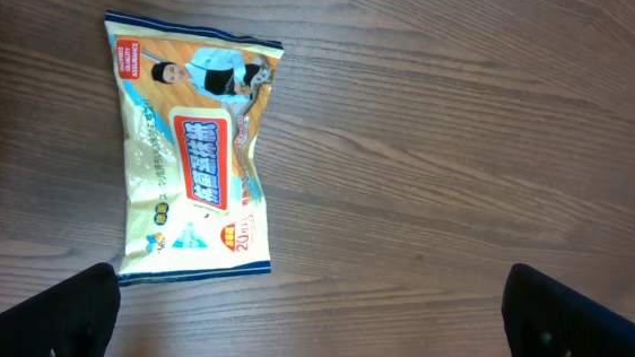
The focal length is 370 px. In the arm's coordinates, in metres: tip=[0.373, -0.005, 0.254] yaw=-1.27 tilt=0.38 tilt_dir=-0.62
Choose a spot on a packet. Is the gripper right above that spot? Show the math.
Packet: pixel (193, 72)
Spot straight below the gripper: (222, 139)
Offset right in the picture ≈ -0.019 m
Offset up in the picture ≈ 0.051 m
Picture right, in the arm's axes = (cos(yaw), sin(yaw)) = (cos(-1.27), sin(-1.27)) = (0.296, -0.955)
Picture up, in the arm's axes = (-sin(yaw), cos(yaw)) = (0.955, 0.296)
Move = offset right × picture right + offset up × picture up = -0.019 × (0.296, -0.955) + 0.051 × (0.955, 0.296) = (0.043, 0.033) m
New position = tip + move = (0.373, -0.005) + (0.043, 0.033) = (0.416, 0.028) m
Distance to move = √(0.043² + 0.033²) = 0.054 m
Lined up (within 0.02 m)? 0.054 ≥ 0.02, so no
